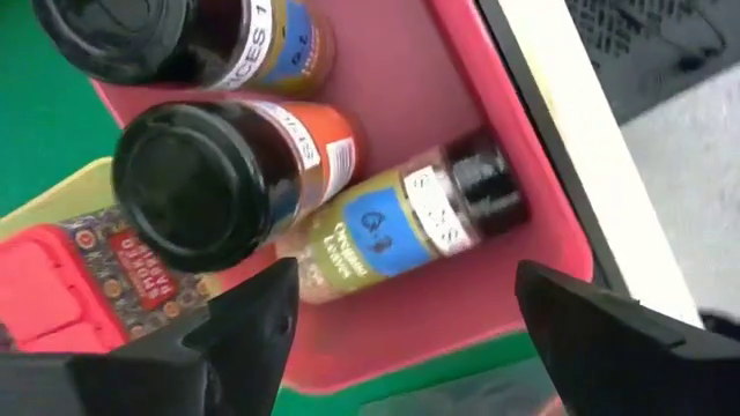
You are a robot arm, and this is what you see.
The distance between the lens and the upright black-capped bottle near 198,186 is 0.088 m.
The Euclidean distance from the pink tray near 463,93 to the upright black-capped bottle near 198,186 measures 0.123 m.
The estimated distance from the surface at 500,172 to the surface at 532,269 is 0.055 m.
